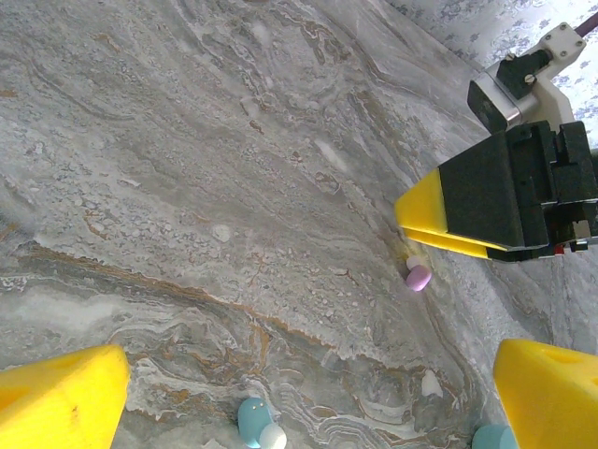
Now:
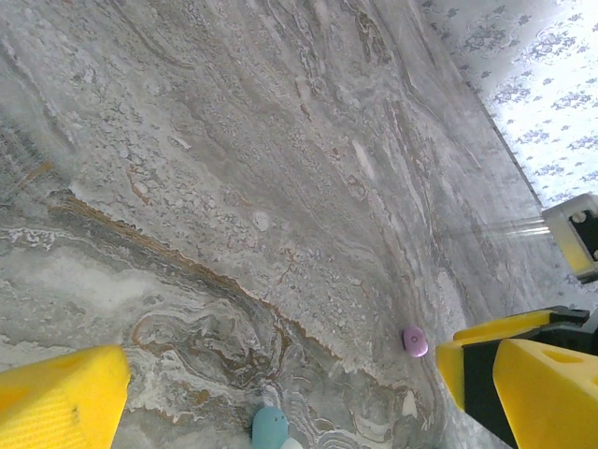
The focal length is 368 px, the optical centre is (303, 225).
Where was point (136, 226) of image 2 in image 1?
[98, 259]
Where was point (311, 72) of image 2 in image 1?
[257, 90]
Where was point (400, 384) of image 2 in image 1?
[414, 365]
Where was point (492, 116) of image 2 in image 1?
hidden
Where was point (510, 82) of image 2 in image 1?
[504, 37]
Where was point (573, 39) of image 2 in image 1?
out of view
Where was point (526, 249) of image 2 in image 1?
hidden
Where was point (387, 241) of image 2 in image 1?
[373, 227]
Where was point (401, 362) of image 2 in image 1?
[412, 342]
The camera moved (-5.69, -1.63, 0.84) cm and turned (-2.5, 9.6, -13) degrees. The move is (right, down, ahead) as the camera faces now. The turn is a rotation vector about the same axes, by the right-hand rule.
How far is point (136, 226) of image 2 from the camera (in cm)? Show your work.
Same point in image 1: (98, 259)
Lens distortion: small
Corrected for the turn = (98, 259) rotated by (2.5, -9.6, 13) degrees = (8, 186)
Disparity in x = 8 - 136 = -128 px
Pixels from centre = 8 - 303 = -295 px
Depth = (focal length * move right - pixels from centre * move ahead) / disparity = (368 * (-5.69) - (-295) * 0.84) / (-128) = (-2093.92 - (-247.8)) / (-128) = -1846.12 / (-128) = 14.4 cm
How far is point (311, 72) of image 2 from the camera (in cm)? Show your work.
Same point in image 1: (257, 90)
Lens distortion: small
Corrected for the turn = (257, 90) rotated by (2.5, -9.6, 13) degrees = (227, 53)
Disparity in x = 227 - 311 = -84 px
Pixels from centre = 227 - 303 = -76 px
Depth = (focal length * move right - pixels from centre * move ahead) / disparity = (368 * (-5.69) - (-76) * 0.84) / (-84) = (-2093.92 - (-63.84)) / (-84) = -2030.08 / (-84) = 24.2 cm
